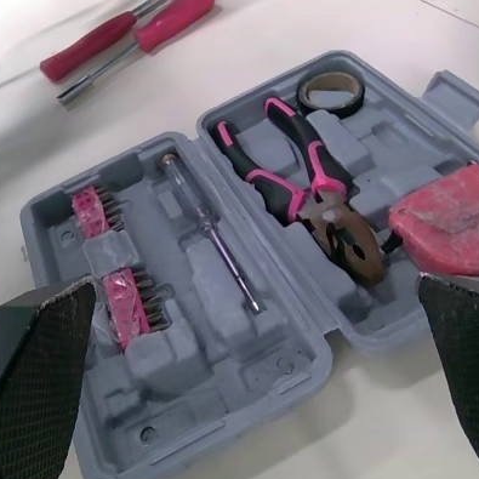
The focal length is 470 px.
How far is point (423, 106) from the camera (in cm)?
27.6
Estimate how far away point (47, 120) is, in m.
0.400
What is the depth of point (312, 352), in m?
0.211
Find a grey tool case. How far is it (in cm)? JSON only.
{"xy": [194, 385], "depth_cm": 22.1}
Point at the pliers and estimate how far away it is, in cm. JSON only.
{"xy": [342, 233], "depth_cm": 24.2}
